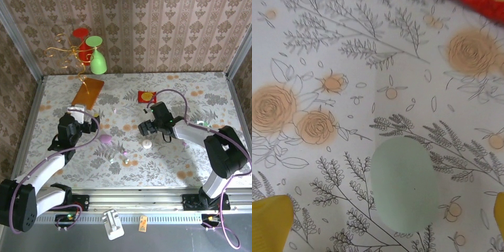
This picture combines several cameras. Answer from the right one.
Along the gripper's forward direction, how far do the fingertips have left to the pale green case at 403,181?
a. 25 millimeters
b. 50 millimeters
b
